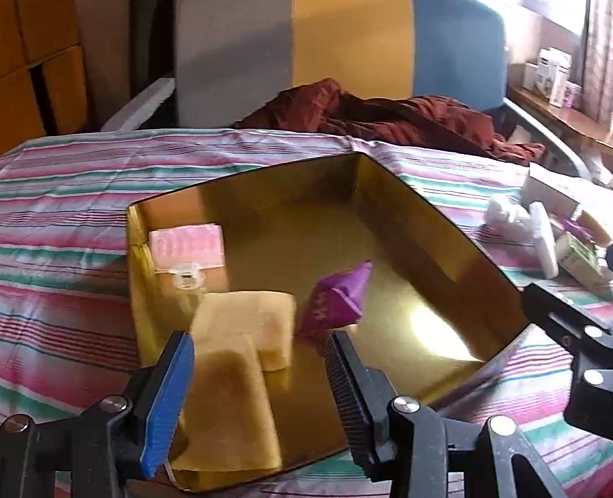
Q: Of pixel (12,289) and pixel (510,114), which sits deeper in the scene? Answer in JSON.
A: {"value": "pixel (510,114)"}
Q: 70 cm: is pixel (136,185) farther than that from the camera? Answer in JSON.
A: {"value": false}
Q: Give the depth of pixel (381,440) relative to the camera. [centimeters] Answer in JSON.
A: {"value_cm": 7.2}
